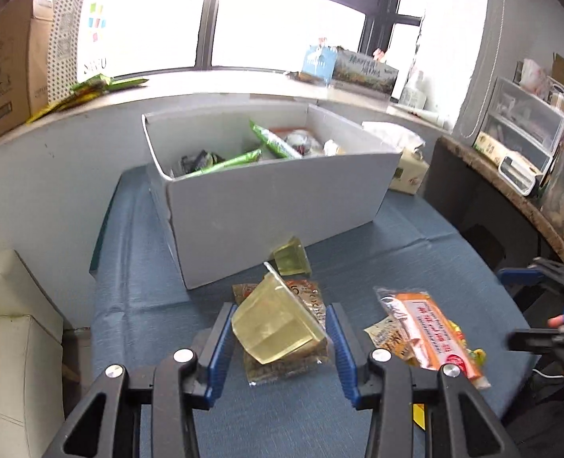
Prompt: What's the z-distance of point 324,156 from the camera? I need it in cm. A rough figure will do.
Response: It's roughly 21 centimetres from the lens.

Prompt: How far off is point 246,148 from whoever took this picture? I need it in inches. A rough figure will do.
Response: Somewhere near 15 inches.

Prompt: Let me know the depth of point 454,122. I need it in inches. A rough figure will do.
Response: Its depth is about 25 inches.

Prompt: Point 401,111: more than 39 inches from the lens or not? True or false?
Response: False.

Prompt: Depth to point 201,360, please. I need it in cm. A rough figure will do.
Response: 7 centimetres from the camera.

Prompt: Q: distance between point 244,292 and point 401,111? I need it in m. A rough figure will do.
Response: Around 0.75 metres, point to point.

